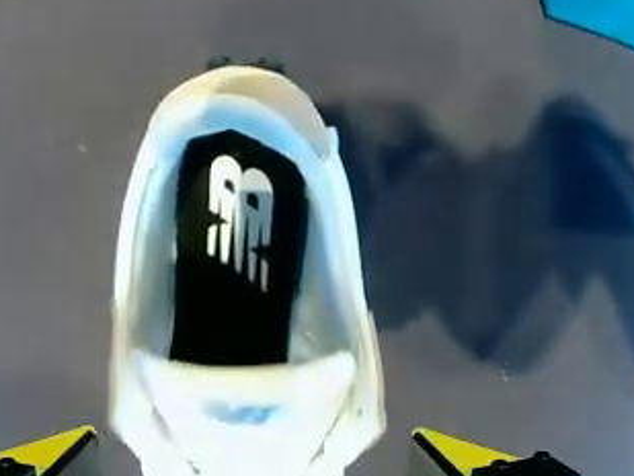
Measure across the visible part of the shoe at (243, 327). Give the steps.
Actual size ≈ 9.3 cm
Edges: (113, 327), (374, 327)
Size in pixels = 374 − 113 = 261 px
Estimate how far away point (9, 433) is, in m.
0.27
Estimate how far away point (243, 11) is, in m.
0.21
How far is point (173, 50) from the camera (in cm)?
21.3
